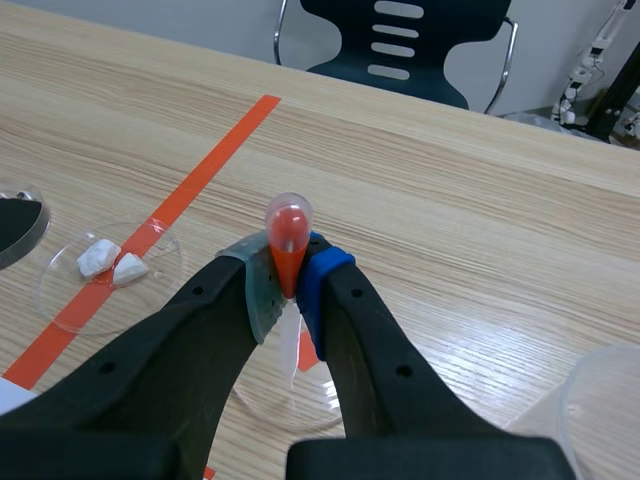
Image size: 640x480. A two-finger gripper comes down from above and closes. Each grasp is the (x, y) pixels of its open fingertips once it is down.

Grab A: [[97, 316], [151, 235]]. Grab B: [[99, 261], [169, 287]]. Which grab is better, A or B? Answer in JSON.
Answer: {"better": "A", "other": "blocked"}

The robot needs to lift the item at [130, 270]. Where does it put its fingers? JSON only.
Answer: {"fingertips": [[110, 315], [152, 238]]}

